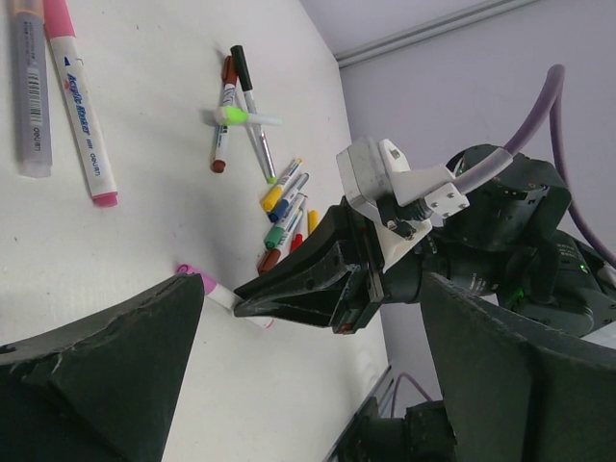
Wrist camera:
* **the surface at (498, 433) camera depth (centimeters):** 8.6
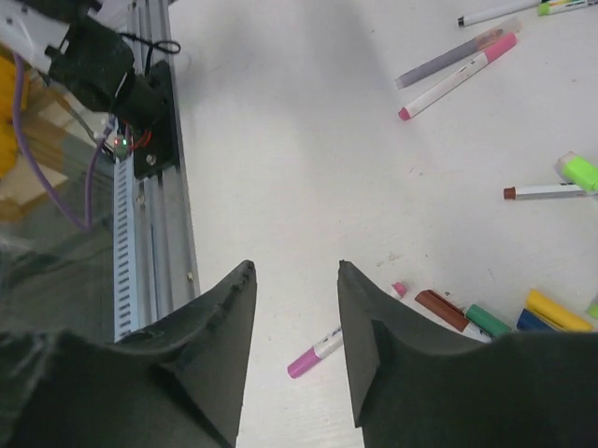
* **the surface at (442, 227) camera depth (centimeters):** 30.9
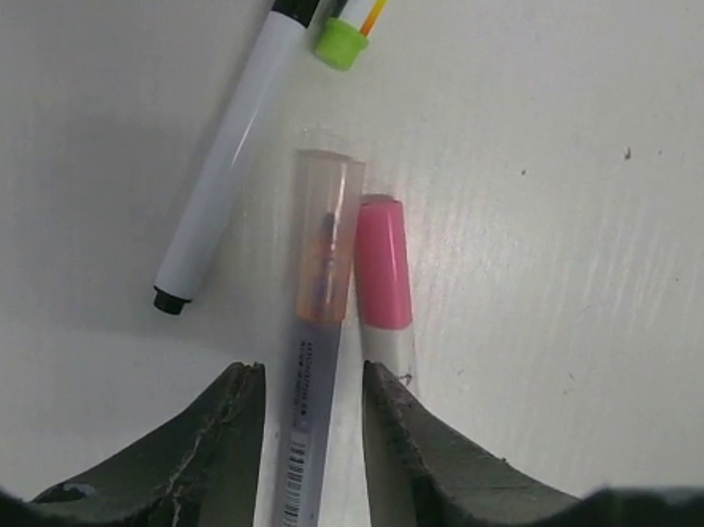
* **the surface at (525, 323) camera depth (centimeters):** 17.2
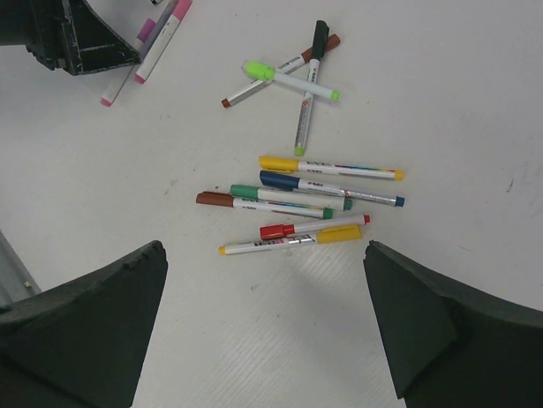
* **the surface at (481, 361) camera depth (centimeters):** 6.9
